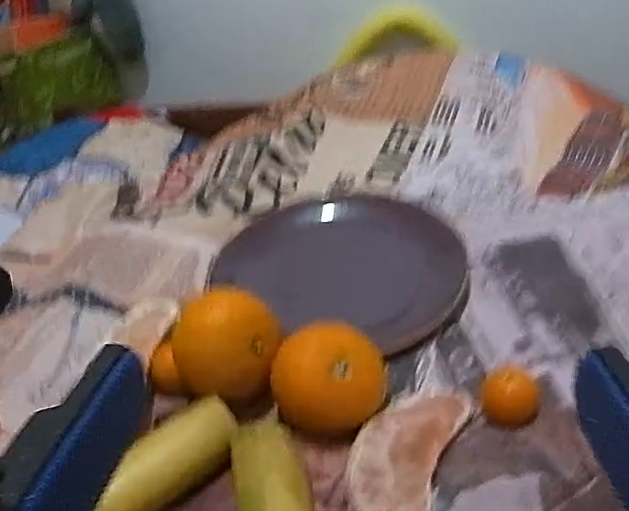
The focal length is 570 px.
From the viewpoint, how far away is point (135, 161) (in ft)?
3.655

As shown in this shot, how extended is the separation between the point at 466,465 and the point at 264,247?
251 millimetres

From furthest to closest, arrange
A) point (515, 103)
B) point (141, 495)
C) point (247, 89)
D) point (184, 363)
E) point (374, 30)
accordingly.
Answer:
1. point (247, 89)
2. point (374, 30)
3. point (515, 103)
4. point (184, 363)
5. point (141, 495)

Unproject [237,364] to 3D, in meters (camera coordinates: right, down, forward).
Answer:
(-0.043, 0.060, 0.307)

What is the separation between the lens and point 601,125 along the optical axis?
2.149ft

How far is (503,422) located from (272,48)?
1.604 m

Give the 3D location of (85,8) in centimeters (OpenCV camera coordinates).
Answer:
(-75.7, -77.7, 161.1)

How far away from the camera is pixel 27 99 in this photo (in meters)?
1.517

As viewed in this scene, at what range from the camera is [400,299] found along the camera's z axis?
39.7 centimetres

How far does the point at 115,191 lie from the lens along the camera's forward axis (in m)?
0.594

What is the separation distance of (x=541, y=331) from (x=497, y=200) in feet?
0.667

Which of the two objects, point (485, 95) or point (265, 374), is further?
point (485, 95)

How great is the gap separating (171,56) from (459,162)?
1.450m

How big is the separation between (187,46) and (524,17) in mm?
1078

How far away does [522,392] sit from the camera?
0.290m

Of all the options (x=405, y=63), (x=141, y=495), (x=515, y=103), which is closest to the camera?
(x=141, y=495)

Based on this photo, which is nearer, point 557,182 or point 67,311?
point 67,311

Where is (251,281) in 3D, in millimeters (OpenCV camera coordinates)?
(-48, 20, 433)

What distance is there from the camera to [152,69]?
1847 mm

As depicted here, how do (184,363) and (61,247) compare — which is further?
(61,247)

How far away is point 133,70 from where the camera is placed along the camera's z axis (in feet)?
6.135

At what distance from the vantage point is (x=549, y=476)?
0.262 metres

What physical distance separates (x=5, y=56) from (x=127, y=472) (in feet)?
5.328
